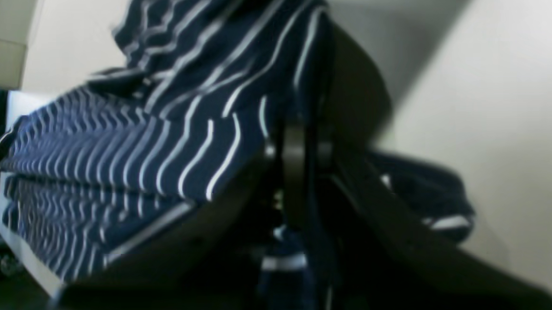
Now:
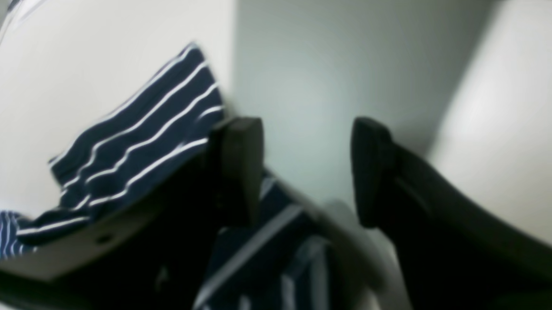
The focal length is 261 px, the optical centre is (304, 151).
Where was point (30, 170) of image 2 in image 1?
[96, 62]
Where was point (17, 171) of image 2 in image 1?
[87, 65]
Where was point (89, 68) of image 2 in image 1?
out of view
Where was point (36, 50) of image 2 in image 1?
out of view
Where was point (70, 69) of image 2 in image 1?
out of view
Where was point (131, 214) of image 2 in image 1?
on the gripper
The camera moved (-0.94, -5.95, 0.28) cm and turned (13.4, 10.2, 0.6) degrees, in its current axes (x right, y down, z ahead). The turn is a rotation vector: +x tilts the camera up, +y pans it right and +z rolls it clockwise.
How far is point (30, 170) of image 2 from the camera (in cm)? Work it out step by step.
In image 1: (96, 62)
Lens distortion: small
With the camera's turn undone = (96, 62) rotated by (-13.4, -10.2, -0.6) degrees = (21, 119)
Parallax in y = 119 - 170 = -51 px
Pixels from centre = 119 - 151 = -32 px
Depth = (focal length * move down - pixels from centre * move ahead) / parallax = (261 * (-5.95) - (-32) * 0.28) / (-51) = (-1552.95 - (-8.96)) / (-51) = -1543.99 / (-51) = 30.3 cm
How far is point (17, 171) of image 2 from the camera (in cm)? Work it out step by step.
In image 1: (87, 65)
Lens distortion: too large to triangulate
Estimated depth ≈ 30.7 cm
